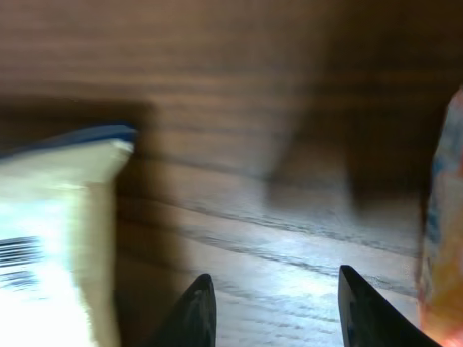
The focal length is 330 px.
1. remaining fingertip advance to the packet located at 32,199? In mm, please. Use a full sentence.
Along where the gripper points, the separation between its tips and the packet located at 32,199 is 18 millimetres.
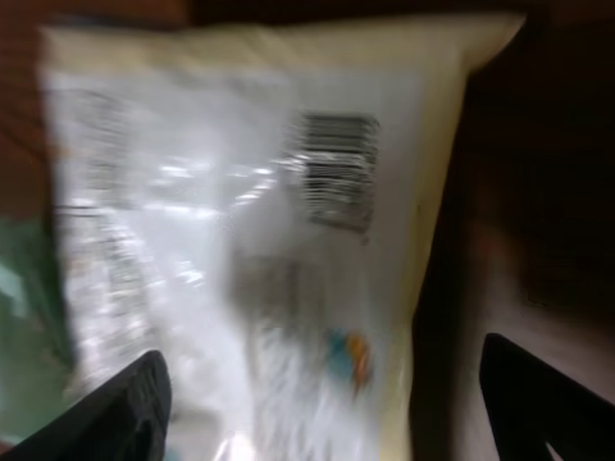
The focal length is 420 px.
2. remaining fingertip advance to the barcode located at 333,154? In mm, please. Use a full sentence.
Along where the gripper points, the separation between its tips and the barcode located at 333,154 is 11 millimetres.
